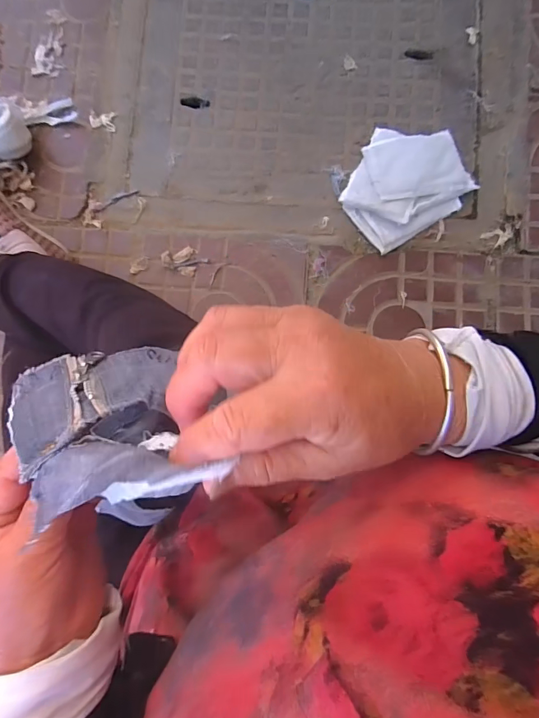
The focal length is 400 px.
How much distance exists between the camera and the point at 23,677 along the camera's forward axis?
17.9cm

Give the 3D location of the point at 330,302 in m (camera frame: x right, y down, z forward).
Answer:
(0.102, -0.095, 0.661)

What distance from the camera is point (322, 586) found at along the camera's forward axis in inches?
6.98

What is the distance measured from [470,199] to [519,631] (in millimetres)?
704

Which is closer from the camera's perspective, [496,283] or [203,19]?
[496,283]

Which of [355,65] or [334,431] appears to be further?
[355,65]

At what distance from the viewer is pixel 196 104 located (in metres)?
0.736

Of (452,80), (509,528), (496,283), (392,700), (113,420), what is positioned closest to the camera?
(392,700)

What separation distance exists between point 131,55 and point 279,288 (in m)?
0.545

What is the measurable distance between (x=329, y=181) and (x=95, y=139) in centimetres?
43.6

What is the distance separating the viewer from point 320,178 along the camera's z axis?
0.702m

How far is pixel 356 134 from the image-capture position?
27.91 inches

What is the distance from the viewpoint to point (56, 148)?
720mm

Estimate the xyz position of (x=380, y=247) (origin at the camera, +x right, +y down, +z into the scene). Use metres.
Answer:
(0.183, -0.184, 0.653)

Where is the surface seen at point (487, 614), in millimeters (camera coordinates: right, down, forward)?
(76, 90, 139)

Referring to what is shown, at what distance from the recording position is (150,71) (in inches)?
29.33

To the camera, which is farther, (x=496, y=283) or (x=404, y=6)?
(x=404, y=6)

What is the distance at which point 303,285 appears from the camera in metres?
0.667

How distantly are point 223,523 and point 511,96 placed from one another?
33.33 inches

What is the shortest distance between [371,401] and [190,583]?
0.202 metres

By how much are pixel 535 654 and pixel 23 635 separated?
205 millimetres

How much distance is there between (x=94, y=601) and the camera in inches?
8.54

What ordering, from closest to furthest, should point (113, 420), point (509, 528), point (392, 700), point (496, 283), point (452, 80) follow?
point (392, 700) < point (509, 528) < point (113, 420) < point (496, 283) < point (452, 80)
